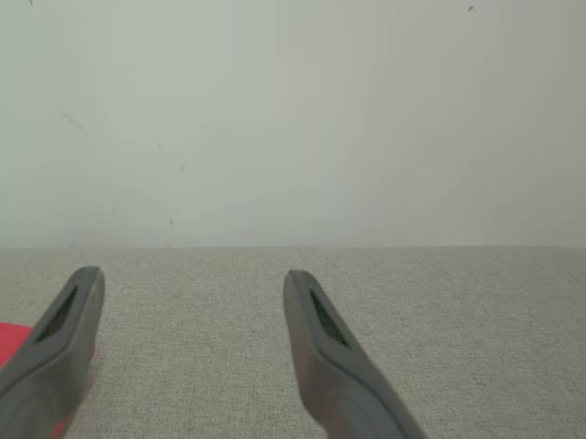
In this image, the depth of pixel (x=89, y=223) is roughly 71.1 cm.
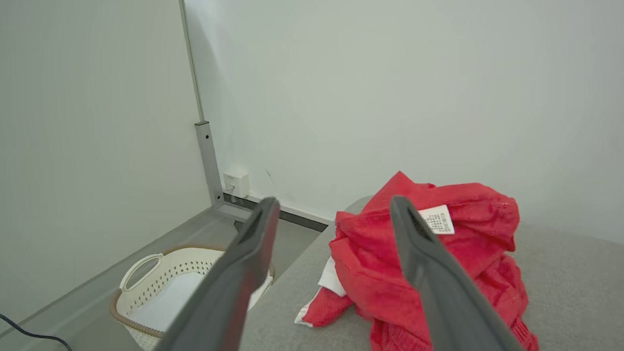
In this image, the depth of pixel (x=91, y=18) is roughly 56.3 cm.
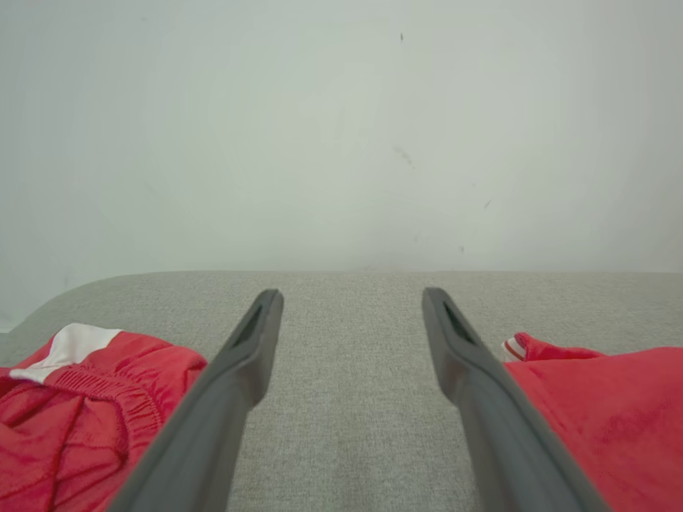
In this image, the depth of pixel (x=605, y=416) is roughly 15.9 cm.
